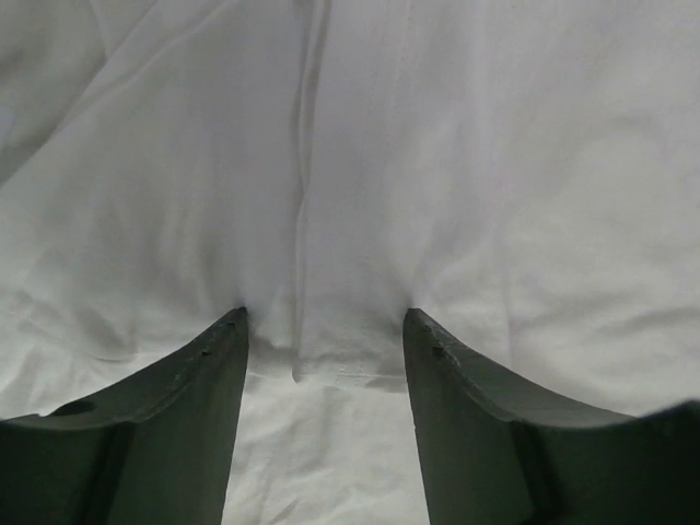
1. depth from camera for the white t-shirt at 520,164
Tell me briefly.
Looks like 14.2 centimetres.
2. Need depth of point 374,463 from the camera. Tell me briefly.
Roughly 18.4 centimetres from the viewpoint.
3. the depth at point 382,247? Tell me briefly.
Its depth is about 14.6 centimetres.
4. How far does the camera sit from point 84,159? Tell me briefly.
About 11.9 centimetres from the camera.
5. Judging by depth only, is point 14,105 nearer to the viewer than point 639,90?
Yes
